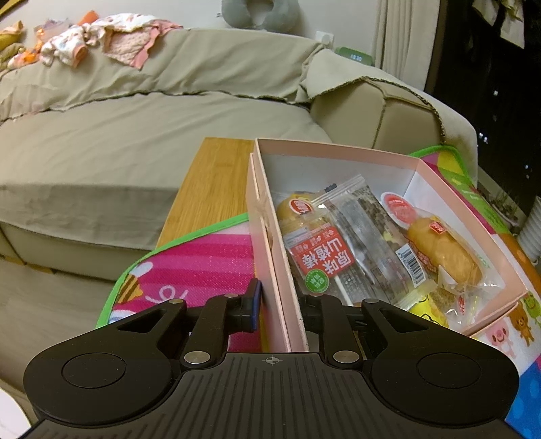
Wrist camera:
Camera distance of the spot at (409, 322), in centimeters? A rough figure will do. Looks like 7cm.
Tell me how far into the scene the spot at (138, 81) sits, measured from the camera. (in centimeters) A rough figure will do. That's 77cm.
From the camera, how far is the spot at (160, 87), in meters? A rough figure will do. 0.80m from the camera.
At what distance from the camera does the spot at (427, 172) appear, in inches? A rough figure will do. About 9in from the camera.
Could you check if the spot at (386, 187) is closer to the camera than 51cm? Yep.
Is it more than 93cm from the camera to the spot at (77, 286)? Nope.
